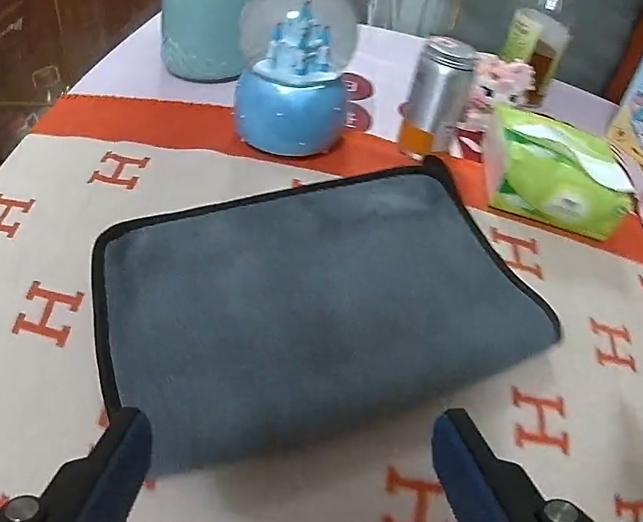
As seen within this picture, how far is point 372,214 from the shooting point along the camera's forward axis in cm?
36.4

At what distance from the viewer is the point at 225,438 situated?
0.23 m

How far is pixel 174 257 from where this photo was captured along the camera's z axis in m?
0.31

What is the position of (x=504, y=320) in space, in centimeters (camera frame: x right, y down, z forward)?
(12.5, 3.9, 30.2)

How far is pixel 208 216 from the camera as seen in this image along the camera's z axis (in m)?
0.34

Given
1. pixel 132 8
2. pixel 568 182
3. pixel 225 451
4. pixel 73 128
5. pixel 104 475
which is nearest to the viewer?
pixel 104 475

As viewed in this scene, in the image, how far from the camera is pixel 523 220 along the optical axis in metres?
0.41

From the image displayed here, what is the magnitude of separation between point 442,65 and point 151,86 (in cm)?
30.2

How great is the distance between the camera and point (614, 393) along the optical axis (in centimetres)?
30.5

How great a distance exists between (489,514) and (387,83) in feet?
1.71

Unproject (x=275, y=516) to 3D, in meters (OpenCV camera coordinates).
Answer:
(-0.023, 0.138, 0.228)

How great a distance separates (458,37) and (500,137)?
1.264ft

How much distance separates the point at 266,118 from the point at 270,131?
0.01 meters

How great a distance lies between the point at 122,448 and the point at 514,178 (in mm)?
370

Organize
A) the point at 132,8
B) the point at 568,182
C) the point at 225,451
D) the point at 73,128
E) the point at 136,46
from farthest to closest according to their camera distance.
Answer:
1. the point at 132,8
2. the point at 136,46
3. the point at 73,128
4. the point at 568,182
5. the point at 225,451

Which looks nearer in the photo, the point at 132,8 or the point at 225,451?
the point at 225,451

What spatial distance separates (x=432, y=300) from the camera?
1.025ft

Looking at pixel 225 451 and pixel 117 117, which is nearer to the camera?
pixel 225 451

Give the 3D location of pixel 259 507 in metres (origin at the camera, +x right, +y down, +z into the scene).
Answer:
(-0.032, 0.134, 0.231)

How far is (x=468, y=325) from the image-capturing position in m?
0.30

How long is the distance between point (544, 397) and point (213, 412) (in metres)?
0.23

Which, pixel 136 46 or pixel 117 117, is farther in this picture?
pixel 136 46

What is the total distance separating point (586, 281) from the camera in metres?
0.37
